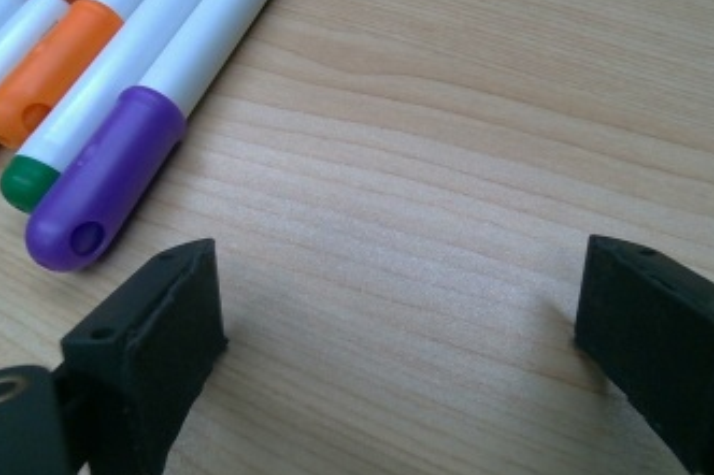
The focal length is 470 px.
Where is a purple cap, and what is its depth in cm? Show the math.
Pixel: (84, 207)
Edges: (43, 266), (168, 99)
Size in the image = √((168 - 43)² + (266 - 99)²) = 209 px
Actual size ≈ 4.7 cm
Depth = focal length · actual size / size in the image = 470 · 4.7 / 209 = 10.6 cm
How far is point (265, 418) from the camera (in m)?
0.09
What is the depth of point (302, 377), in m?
0.10
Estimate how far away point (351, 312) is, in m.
0.10
